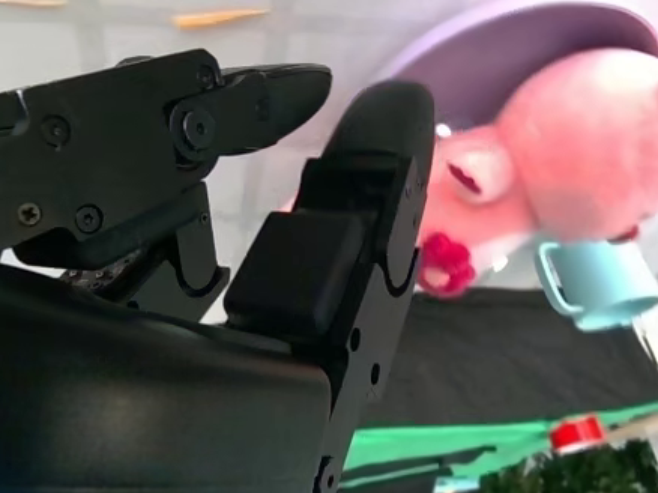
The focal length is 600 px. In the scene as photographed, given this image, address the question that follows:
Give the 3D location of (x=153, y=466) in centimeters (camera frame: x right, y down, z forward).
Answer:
(-1.9, 2.4, 6.4)

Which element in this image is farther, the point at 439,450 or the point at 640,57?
the point at 439,450

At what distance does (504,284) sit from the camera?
0.672 m

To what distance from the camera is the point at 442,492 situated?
5.246 feet

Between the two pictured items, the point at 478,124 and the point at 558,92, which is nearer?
the point at 558,92

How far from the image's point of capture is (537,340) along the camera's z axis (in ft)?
3.451

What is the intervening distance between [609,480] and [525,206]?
427.5cm

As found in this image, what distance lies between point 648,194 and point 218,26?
22.8 cm

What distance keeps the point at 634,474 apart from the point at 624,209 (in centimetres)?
435.4

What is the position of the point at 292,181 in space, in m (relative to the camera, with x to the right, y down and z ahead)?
(-0.025, -0.045, 0.408)

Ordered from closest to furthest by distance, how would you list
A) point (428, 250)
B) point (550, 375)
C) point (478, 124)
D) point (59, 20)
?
point (59, 20)
point (428, 250)
point (478, 124)
point (550, 375)

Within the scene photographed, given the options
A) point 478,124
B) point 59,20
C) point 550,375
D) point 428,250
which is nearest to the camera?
point 59,20

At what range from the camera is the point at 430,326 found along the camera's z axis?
1.002 meters

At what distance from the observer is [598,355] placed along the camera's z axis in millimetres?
1082

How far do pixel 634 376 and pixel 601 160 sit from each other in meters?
0.951

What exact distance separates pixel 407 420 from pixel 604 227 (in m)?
0.669

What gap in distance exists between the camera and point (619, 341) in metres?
1.112

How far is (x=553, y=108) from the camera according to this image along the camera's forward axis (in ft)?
0.997

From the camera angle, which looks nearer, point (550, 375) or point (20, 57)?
point (20, 57)

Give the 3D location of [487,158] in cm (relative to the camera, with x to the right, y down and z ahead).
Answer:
(8.6, -4.8, 31.7)

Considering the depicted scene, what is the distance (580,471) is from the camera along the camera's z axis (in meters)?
3.910

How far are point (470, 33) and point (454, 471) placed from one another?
1.231m

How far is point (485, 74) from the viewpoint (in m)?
0.346
